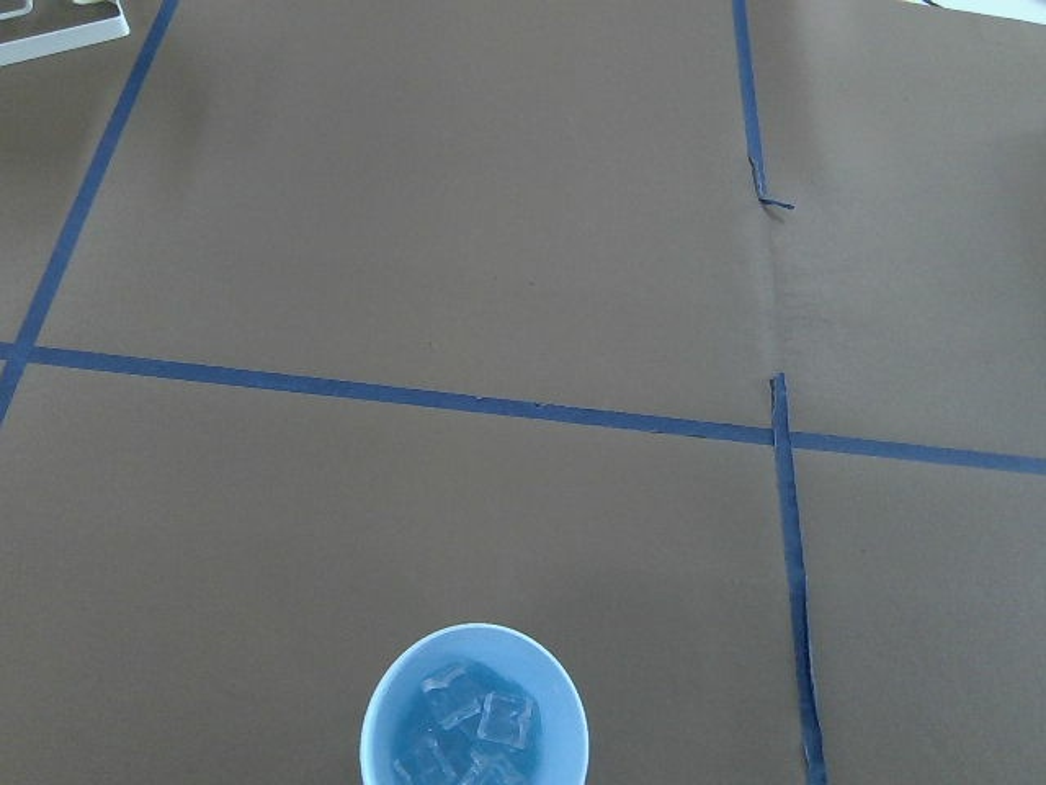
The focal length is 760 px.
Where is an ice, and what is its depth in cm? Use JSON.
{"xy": [507, 712], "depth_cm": 30.6}
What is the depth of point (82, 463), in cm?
36.7
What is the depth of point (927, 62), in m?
0.573
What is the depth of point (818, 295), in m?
0.464
